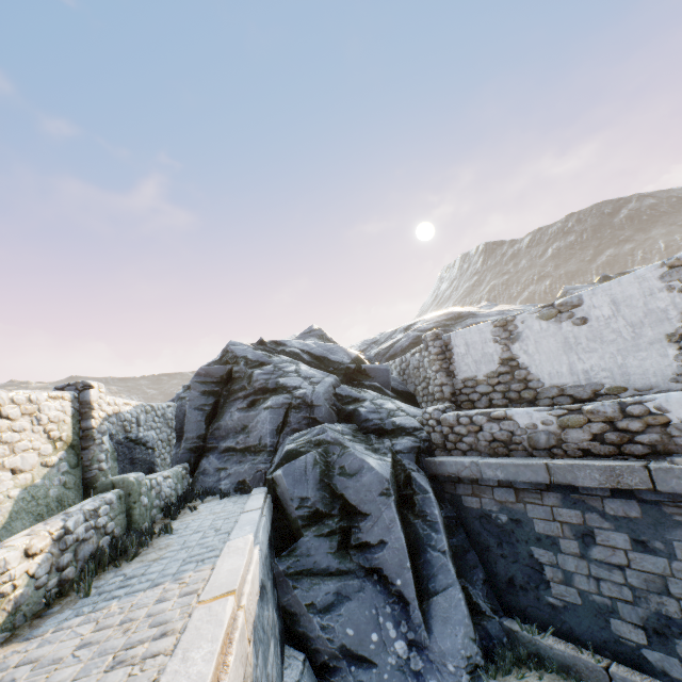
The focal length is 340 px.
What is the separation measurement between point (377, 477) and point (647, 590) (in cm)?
449

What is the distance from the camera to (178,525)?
6824 mm

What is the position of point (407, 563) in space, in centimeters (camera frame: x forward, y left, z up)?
(667, -130, -434)

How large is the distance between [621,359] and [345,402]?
6.47 m

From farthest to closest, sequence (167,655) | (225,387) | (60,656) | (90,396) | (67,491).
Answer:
(225,387) → (90,396) → (67,491) → (60,656) → (167,655)

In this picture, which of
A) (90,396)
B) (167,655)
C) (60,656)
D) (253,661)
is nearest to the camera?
(167,655)

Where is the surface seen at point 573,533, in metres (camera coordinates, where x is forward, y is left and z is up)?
(5.88, -4.01, -3.31)

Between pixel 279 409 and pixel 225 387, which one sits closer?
pixel 279 409

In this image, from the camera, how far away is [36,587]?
4.14 metres

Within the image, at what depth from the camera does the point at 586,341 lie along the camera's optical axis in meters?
6.64

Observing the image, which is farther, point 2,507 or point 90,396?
point 90,396

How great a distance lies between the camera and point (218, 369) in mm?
11359

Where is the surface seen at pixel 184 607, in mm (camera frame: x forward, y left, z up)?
(3516, 1609, -2752)

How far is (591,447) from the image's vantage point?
5840 millimetres

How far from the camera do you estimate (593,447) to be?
19.1 ft

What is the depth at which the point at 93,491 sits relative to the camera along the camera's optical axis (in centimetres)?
640

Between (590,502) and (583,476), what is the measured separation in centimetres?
49

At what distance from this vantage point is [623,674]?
501 centimetres

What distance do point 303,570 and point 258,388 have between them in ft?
16.0

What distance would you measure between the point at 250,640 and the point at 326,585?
3.58 metres

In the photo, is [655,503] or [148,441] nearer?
[655,503]

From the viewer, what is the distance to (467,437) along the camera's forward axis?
7863 mm

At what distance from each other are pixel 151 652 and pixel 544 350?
306 inches
